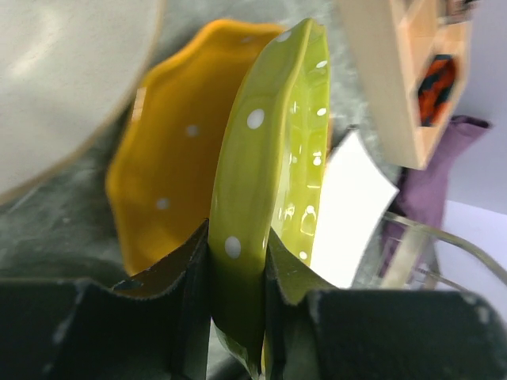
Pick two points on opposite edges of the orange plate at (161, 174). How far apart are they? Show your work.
Actual span ≈ 14.4 cm
Edge pixels: (126, 269), (226, 20)
Span in pixels = √((226 - 126)² + (269 - 20)²) = 268 px
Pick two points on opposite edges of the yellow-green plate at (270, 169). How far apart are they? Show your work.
Actual span ≈ 13.1 cm
Edge pixels: (241, 360), (291, 29)
Span in pixels = √((291 - 241)² + (360 - 29)²) = 335 px
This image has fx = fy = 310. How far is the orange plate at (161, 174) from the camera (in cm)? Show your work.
Distance = focal length · actual span / span in pixels = 310 · 14.4 / 268 = 16.7 cm
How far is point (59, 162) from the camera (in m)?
0.115
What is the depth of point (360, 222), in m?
0.418
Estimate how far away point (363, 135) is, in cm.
38.0
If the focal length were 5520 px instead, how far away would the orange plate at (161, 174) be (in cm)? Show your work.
Distance = focal length · actual span / span in pixels = 5520 · 14.4 / 268 = 296.6 cm
